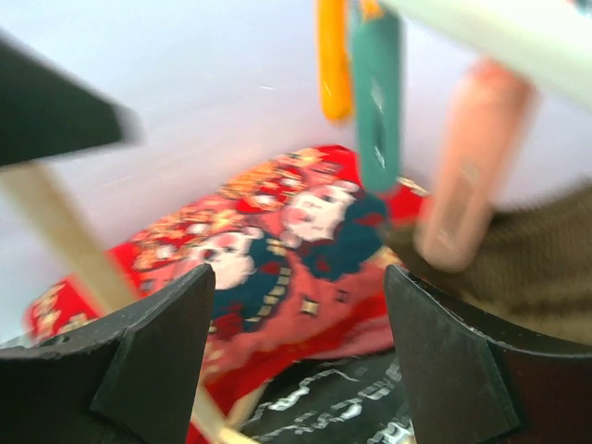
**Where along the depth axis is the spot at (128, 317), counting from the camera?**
91 mm.

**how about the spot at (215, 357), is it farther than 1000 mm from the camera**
No.

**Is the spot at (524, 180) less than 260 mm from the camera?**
No.

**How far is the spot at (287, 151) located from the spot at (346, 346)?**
374 mm.

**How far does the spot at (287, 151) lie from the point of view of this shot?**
694 mm.

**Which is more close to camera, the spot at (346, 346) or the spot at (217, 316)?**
The spot at (217, 316).

